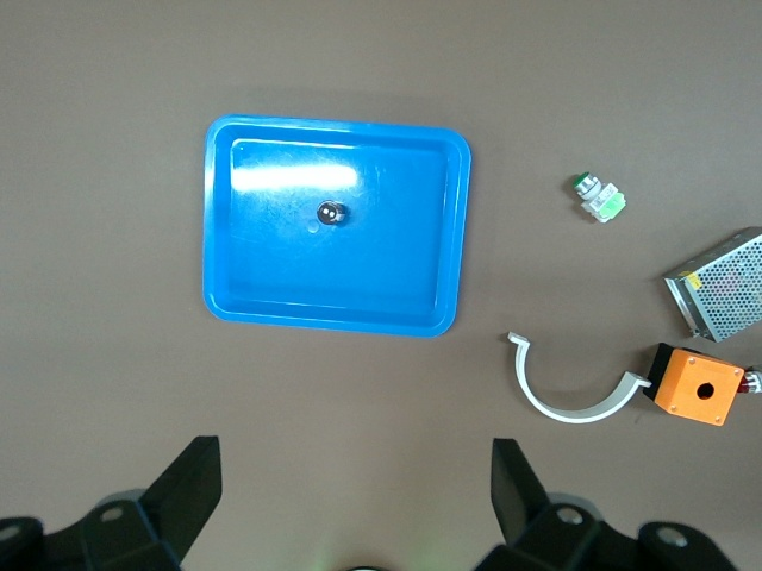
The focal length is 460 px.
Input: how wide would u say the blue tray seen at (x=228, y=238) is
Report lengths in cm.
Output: 33.5 cm
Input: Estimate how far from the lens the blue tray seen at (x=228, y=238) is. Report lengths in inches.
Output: 24.4 in
